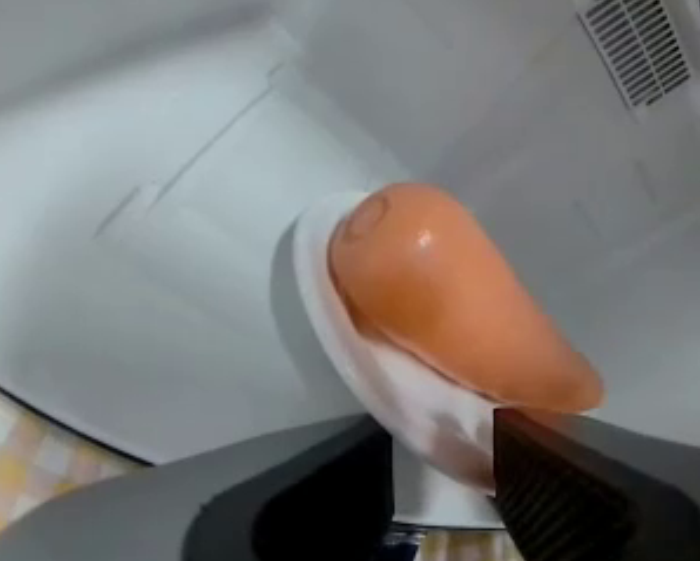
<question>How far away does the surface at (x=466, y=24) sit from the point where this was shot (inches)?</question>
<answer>6.0 inches</answer>
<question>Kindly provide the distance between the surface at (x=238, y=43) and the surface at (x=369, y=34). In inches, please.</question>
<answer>2.7 inches</answer>
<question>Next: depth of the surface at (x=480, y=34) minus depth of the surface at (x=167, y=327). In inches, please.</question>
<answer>2.6 inches</answer>
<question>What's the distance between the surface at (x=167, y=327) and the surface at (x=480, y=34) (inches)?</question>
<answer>7.6 inches</answer>
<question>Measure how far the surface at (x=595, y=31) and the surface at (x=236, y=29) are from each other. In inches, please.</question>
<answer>7.6 inches</answer>
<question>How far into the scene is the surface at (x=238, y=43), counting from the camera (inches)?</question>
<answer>6.0 inches</answer>
